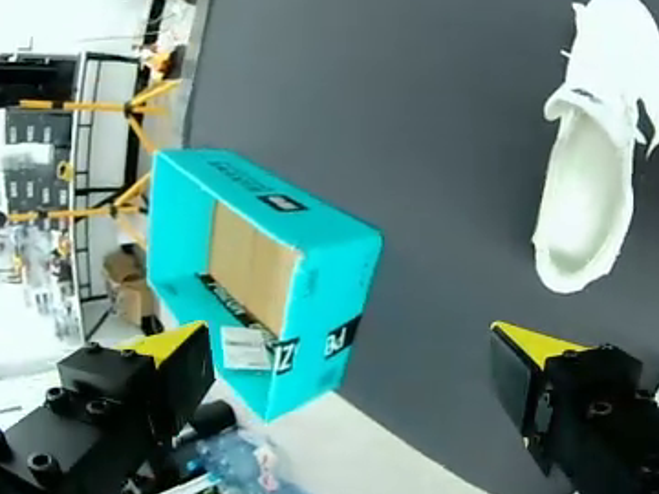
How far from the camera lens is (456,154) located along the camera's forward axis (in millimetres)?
426

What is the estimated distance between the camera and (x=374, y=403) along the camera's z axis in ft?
1.896

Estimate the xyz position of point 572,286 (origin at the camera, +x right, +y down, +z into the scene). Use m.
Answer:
(0.191, 0.039, 0.264)

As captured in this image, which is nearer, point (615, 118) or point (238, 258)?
point (615, 118)

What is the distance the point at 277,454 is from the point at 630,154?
253.6cm

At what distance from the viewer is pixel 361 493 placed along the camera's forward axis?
70.65 inches

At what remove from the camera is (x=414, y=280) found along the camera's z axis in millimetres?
495

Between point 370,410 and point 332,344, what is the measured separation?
14.8 cm

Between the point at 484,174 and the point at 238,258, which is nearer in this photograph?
the point at 484,174

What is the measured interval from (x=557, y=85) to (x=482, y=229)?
0.605 ft

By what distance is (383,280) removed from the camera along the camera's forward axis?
527mm

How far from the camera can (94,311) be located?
322.0cm

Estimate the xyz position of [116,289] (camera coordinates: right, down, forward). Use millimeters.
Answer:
(-1859, 439, 3020)

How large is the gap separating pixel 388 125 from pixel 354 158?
73 mm

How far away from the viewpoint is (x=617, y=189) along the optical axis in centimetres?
24.3

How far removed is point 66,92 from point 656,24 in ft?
9.043

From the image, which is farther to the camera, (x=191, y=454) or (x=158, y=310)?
(x=158, y=310)

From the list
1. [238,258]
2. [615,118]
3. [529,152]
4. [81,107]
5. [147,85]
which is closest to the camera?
[615,118]

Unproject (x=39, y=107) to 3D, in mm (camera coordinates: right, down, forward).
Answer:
(-1668, -699, 1630)

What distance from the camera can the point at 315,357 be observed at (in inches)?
20.52

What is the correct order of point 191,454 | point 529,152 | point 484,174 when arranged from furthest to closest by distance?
point 191,454 → point 484,174 → point 529,152

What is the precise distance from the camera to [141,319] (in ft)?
10.125

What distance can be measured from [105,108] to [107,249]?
1.720 m
